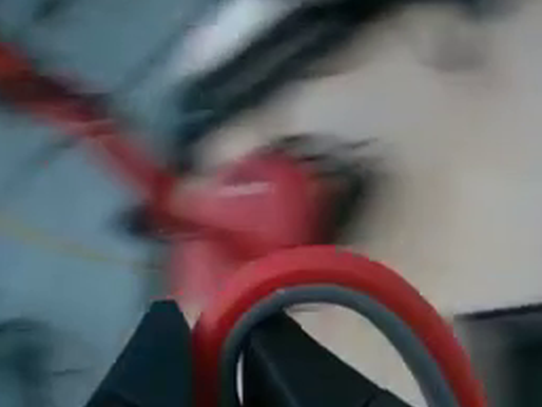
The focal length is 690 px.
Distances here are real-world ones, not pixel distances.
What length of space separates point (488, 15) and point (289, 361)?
16.33 inches

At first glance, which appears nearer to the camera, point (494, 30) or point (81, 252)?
point (494, 30)

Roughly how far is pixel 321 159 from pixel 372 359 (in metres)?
0.152

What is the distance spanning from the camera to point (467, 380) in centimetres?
10.4

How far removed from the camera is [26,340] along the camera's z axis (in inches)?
108.30

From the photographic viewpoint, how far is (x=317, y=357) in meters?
0.085

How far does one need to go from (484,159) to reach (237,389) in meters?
0.348

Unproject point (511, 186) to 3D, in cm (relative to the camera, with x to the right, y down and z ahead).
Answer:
(12.7, -0.9, 39.5)

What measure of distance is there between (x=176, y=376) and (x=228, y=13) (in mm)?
645

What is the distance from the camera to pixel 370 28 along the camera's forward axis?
53.7 cm

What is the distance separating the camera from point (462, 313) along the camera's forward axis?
38.5 centimetres

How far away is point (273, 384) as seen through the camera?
0.261ft

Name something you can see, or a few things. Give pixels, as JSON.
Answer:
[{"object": "red-handled scissors", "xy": [332, 319]}]

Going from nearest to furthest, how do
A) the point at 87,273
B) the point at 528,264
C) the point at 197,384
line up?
the point at 197,384
the point at 528,264
the point at 87,273

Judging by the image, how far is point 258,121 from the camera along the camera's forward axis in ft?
1.973

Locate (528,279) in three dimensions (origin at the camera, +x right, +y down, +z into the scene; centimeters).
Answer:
(12.6, 3.8, 36.7)

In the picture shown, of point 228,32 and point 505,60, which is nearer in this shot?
point 505,60

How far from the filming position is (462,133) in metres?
0.433
